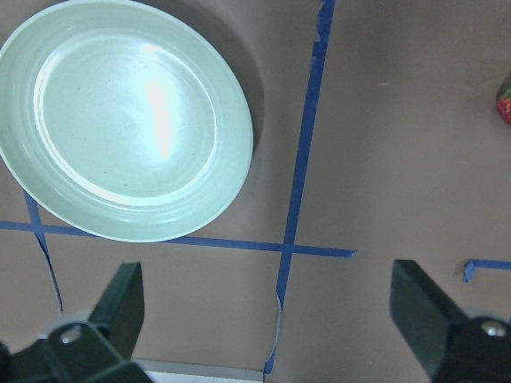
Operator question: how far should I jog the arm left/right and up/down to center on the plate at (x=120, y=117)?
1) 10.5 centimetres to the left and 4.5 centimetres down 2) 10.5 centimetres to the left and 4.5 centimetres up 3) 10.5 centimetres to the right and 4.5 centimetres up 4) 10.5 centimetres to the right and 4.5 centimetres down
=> 2
